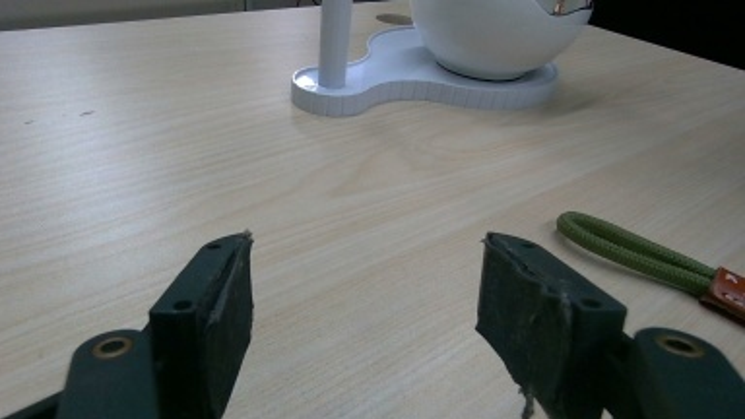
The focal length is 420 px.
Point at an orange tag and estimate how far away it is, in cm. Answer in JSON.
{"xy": [722, 295], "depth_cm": 17.4}
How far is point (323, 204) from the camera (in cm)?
21.1
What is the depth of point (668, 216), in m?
0.23
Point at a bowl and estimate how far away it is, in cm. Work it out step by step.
Pixel: (491, 39)
Opposite edges: (423, 40), (573, 40)
Span in the image = 573 − 423 = 150 px
Physical span ≈ 10.7 cm
Distance from the camera = focal length × physical span ÷ span in the image = 420 × 10.7 ÷ 150 = 30.0 cm
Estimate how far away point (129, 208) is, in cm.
19.8
